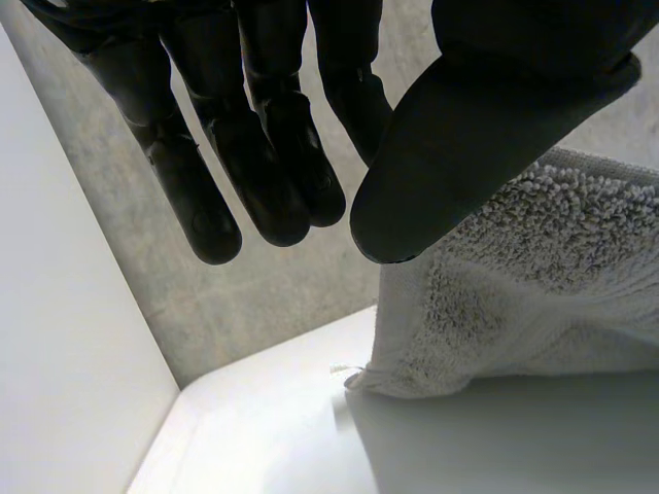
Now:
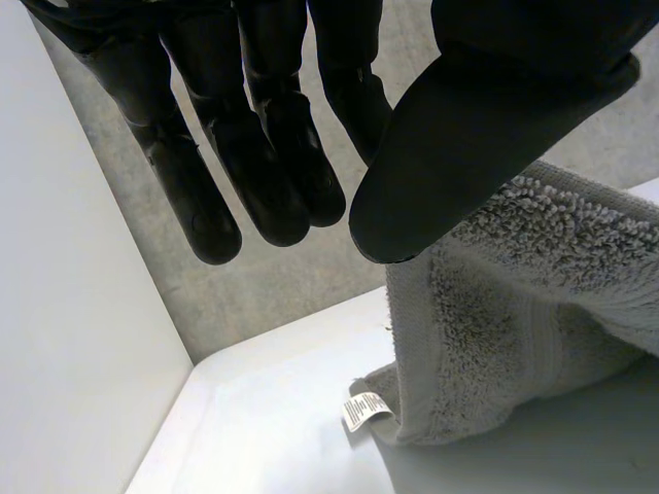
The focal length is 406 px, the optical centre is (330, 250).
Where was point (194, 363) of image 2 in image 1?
[180, 388]
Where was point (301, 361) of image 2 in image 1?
[290, 388]
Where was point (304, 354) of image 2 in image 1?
[294, 380]
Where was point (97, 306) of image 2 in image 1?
[74, 335]
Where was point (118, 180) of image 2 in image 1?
[100, 200]
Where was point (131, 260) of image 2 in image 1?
[113, 283]
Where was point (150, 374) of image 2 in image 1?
[133, 404]
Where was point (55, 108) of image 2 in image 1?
[31, 127]
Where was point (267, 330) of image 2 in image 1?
[256, 352]
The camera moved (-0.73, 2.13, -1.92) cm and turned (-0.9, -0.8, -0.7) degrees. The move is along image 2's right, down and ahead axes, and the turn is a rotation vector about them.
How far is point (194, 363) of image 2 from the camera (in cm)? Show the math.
Match in image 1: (180, 388)
Lens distortion: small
With the camera's turn undone = (180, 388) rotated by (0.9, 0.8, 0.7) degrees = (186, 378)
Disparity in y = 378 - 363 = 15 px
Pixels from centre = 378 - 250 = 128 px
Depth = (focal length * move down - pixels from centre * move ahead) / disparity = (406 * 2.13 - 128 * (-1.92)) / 15 = (864.78 - (-245.76)) / 15 = 1110.54 / 15 = 74.0 cm
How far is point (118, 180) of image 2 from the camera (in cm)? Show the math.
Match in image 1: (100, 200)
Lens distortion: small
With the camera's turn undone = (100, 200) rotated by (0.9, 0.8, 0.7) degrees = (108, 191)
Disparity in y = 191 - 180 = 11 px
Pixels from centre = 191 - 250 = -59 px
Depth = (focal length * move down - pixels from centre * move ahead) / disparity = (406 * 2.13 - (-59) * (-1.92)) / 11 = (864.78 - 113.28) / 11 = 751.5 / 11 = 68.3 cm
